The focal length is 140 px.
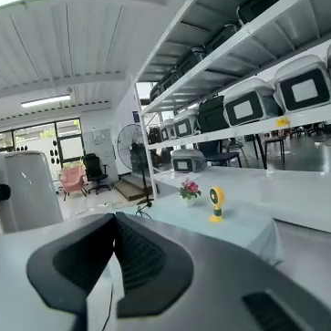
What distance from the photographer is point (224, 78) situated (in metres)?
1.098

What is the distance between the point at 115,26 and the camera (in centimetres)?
142.7

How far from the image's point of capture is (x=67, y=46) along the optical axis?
1.388m

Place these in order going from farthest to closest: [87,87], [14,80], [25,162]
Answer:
[87,87] > [14,80] > [25,162]

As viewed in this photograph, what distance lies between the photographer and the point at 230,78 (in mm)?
1120

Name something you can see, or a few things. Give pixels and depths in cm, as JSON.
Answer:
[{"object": "kettle", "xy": [17, 184], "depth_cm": 14.9}]

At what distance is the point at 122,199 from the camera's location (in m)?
2.930

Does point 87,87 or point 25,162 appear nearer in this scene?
point 25,162

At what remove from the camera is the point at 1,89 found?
129.8cm

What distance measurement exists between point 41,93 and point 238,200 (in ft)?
14.180

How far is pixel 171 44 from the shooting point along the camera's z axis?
1.012 metres

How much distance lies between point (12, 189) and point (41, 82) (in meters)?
3.461

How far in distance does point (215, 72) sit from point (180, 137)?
2.131 ft

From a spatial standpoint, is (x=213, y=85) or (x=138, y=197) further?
(x=138, y=197)

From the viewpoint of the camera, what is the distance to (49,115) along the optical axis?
333.3cm

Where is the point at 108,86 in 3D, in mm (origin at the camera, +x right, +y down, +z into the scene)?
(-1522, -2318, 3339)

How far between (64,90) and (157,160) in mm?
3802

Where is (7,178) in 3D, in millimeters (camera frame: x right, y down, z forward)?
(-252, 33, 131)
